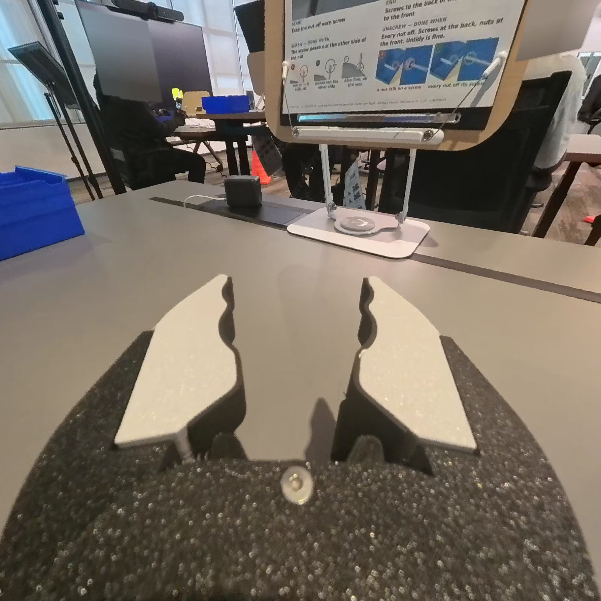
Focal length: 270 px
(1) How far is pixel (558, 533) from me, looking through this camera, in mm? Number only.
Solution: 48
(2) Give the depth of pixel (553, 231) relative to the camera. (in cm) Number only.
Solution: 219.5
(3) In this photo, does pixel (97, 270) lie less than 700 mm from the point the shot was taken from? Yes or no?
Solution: Yes.
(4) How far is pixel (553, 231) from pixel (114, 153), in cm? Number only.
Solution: 357.9
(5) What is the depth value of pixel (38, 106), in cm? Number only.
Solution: 368.6
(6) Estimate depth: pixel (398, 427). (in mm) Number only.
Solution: 64
